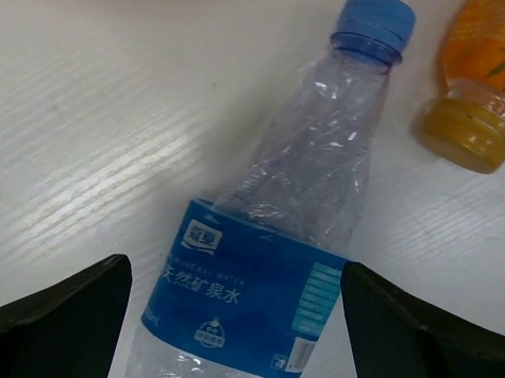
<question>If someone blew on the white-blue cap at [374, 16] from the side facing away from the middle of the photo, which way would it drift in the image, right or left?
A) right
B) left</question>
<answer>B</answer>
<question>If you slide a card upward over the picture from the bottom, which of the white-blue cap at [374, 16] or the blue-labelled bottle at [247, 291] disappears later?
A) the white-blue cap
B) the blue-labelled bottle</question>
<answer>A</answer>
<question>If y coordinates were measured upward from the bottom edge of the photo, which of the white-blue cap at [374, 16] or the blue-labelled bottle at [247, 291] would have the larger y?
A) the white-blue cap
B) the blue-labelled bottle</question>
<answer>A</answer>
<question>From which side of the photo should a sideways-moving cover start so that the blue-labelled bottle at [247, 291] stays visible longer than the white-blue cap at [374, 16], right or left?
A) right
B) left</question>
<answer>A</answer>
